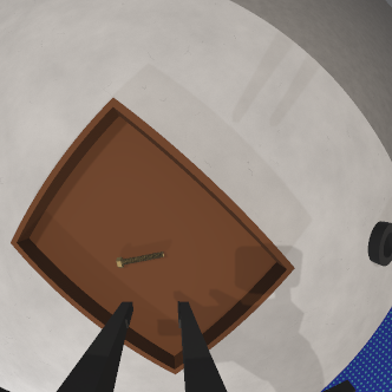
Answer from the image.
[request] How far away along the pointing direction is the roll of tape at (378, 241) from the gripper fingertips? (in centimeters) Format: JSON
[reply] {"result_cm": 4.9}
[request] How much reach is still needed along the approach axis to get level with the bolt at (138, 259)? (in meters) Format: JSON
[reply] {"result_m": 0.055}
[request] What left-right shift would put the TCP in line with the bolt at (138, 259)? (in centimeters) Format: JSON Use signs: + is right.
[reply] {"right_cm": -1.6}
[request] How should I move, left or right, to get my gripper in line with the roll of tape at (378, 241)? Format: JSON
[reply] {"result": "right"}
